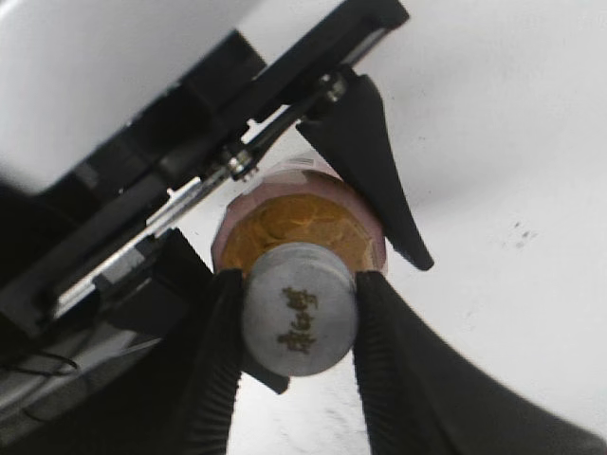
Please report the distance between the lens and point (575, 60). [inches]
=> 12.1 in.
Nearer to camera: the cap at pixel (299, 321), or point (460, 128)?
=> The cap at pixel (299, 321).
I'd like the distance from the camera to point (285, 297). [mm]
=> 105 mm.
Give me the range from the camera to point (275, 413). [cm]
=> 34.0 cm.
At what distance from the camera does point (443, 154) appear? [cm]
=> 31.7 cm.
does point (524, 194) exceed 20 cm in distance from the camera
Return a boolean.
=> True
